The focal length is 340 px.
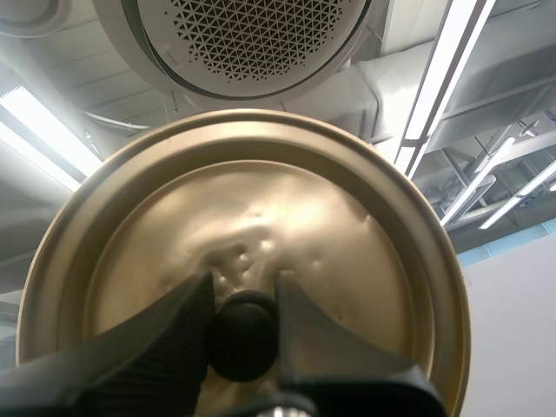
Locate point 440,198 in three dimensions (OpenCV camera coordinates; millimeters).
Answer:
(2318, -135, 4980)

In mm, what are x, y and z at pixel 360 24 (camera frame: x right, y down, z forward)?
(238, -567, 1038)

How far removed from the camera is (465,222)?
4977mm

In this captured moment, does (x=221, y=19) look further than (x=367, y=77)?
No

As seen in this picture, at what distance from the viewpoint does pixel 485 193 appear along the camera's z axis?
4642 millimetres

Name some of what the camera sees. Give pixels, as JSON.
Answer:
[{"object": "gold lid", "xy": [261, 217]}]

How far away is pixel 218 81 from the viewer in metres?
1.057

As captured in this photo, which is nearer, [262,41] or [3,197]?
[262,41]

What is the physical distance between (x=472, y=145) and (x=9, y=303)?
5126 millimetres

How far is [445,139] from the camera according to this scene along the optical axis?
252.8cm

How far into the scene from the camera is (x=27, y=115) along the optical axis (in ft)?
3.900

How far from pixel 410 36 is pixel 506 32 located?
559 millimetres

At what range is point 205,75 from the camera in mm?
1024

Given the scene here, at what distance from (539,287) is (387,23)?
1.826m

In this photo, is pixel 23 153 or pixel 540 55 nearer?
pixel 23 153

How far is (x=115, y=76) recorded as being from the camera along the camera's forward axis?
1970mm

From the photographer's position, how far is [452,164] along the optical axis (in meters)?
4.343

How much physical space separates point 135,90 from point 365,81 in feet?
4.647
